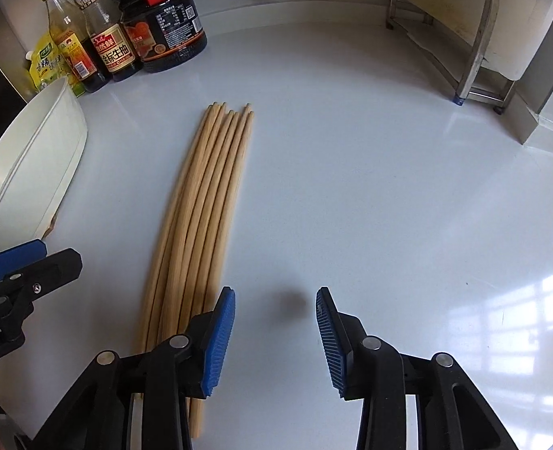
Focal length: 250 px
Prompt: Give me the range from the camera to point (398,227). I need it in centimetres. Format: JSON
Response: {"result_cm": 14.3}

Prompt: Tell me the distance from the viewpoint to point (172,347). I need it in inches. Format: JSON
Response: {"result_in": 2.8}

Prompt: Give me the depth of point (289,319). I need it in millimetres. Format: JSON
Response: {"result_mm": 128}

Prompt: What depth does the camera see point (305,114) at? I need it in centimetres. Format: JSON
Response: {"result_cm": 19.1}

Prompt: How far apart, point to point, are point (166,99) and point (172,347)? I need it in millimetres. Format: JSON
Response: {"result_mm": 256}

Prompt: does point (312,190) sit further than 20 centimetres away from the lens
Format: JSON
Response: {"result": false}

